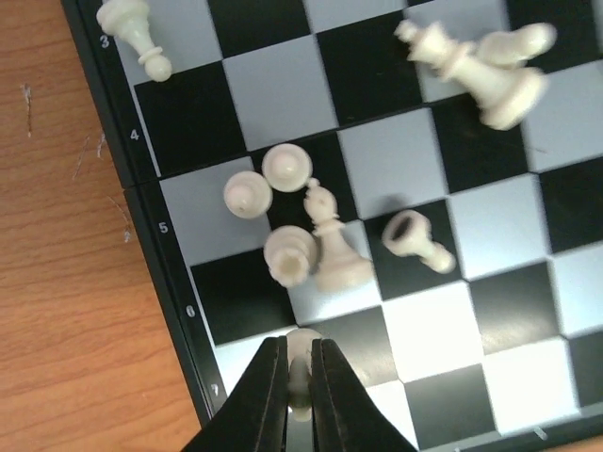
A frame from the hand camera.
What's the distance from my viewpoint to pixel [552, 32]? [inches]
About 5 inches
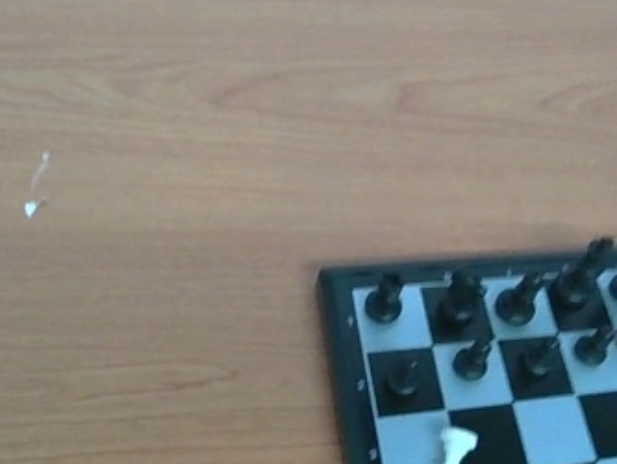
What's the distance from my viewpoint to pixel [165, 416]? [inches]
About 13 inches
